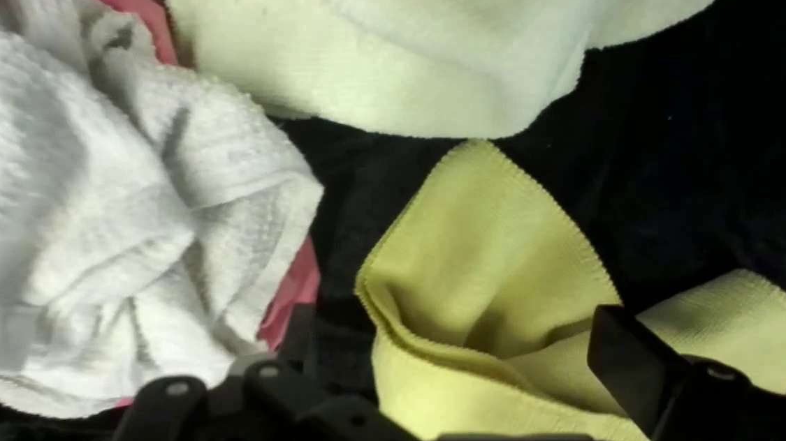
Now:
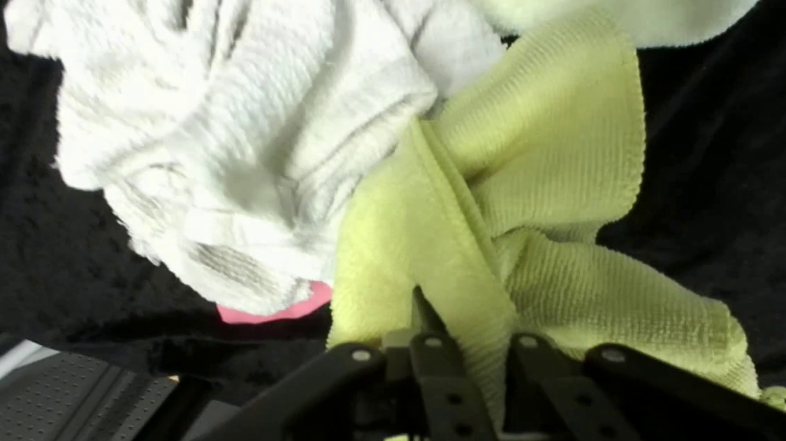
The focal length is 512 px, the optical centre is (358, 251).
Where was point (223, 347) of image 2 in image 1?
[74, 436]
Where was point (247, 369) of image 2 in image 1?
out of view
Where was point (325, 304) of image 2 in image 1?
hidden
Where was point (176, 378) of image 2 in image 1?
out of view
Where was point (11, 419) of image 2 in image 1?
out of view
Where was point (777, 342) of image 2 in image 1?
out of view
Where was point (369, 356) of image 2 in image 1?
on the gripper
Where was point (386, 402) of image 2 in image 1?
on the gripper
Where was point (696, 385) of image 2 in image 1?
on the gripper
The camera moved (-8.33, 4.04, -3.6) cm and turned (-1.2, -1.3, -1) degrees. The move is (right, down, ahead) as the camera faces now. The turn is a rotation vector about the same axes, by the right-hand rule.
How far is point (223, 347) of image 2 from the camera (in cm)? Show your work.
Same point in image 1: (74, 436)
Lens distortion: small
Without the rotation = (74, 436) rotated by (1.2, 1.3, 1) degrees = (88, 417)
Shift in x = 88 - 223 = -135 px
Pixels from centre = 88 - 358 = -270 px
Depth = (focal length * move right - pixels from centre * move ahead) / shift = (512 * (-8.33) - (-270) * (-3.6)) / (-135) = (-4264.96 - 972) / (-135) = -5236.96 / (-135) = 38.8 cm
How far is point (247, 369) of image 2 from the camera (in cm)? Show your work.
Same point in image 1: out of view, so can't triangulate
Depth: about 38.9 cm
